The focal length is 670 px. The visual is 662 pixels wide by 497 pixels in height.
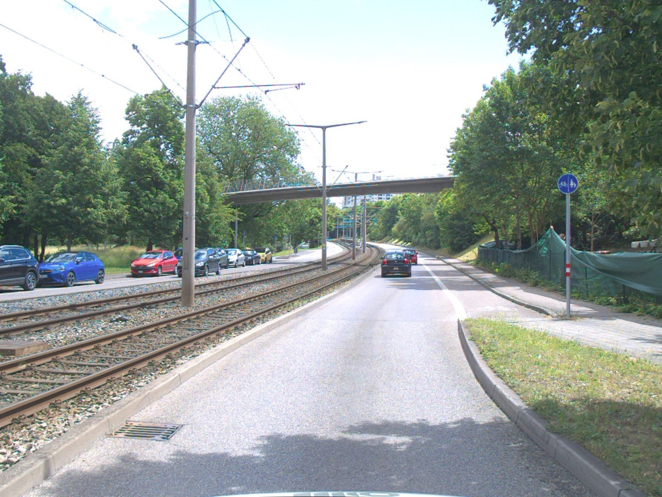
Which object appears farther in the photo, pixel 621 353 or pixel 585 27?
pixel 621 353

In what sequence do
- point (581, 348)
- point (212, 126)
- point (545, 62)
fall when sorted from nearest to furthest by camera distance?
point (545, 62) → point (581, 348) → point (212, 126)

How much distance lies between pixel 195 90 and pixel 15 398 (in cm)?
1288

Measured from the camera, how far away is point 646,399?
19.5 ft

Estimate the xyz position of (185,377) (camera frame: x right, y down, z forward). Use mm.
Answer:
(-1635, 1382, 7486)

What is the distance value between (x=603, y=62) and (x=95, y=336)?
10.4 m

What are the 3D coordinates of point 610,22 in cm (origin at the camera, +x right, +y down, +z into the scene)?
(179, -137, 431)

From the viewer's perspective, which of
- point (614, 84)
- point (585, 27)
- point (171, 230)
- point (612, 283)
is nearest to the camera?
point (585, 27)

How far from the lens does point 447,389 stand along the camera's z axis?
291 inches

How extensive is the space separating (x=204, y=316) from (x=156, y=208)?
29.9 metres

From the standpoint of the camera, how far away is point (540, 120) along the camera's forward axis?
6026 mm

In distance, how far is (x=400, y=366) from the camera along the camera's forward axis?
8.88 m

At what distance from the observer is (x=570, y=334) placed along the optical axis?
36.9ft

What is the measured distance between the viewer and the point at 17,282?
23.9 m

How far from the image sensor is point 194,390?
7069mm

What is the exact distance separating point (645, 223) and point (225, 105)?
72.1 m

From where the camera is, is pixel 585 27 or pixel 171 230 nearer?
pixel 585 27

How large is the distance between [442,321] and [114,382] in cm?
800

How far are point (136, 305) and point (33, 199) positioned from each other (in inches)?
894

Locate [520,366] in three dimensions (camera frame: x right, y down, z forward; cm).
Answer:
(216, 128, 770)

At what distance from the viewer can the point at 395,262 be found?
3733 cm

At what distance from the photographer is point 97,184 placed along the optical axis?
1436 inches

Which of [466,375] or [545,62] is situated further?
[466,375]
